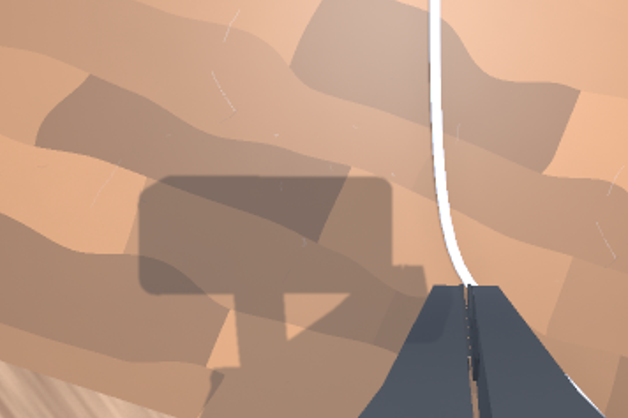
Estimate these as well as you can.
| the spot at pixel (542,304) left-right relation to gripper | right |
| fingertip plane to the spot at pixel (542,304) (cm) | 6.8 |
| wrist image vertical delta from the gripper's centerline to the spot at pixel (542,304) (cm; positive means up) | -6.4 |
